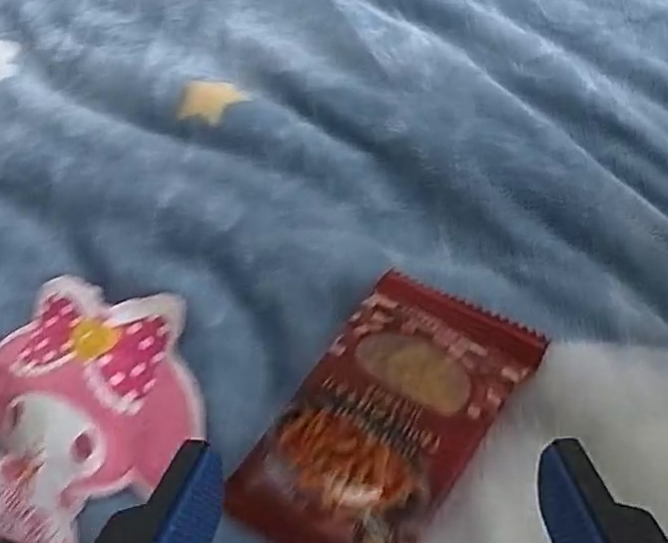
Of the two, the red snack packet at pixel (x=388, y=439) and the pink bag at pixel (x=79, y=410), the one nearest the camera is the red snack packet.
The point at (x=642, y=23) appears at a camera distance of 0.255 metres.
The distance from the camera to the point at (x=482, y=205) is 0.201 metres.
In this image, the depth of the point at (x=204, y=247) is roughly 0.214 metres.
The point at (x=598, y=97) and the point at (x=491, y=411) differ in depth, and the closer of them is the point at (x=491, y=411).
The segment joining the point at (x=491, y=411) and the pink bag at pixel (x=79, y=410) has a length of 0.126 metres.
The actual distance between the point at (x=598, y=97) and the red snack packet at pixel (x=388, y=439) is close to 0.163 metres.
